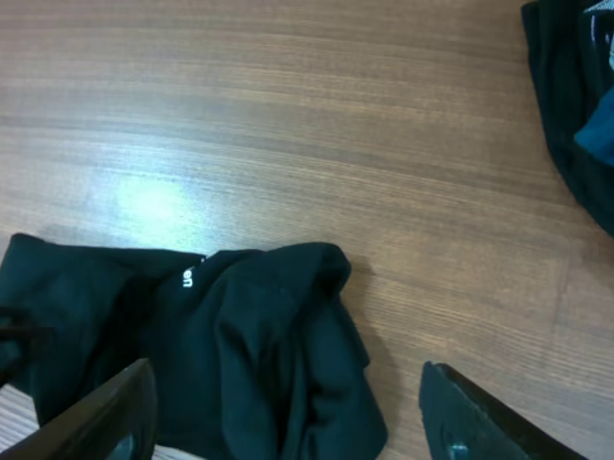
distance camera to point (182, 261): 0.41 metres
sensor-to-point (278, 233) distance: 0.40 metres
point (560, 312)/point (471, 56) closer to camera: point (560, 312)
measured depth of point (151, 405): 0.09 metres
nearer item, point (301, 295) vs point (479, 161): point (301, 295)
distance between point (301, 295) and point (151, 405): 0.24 metres
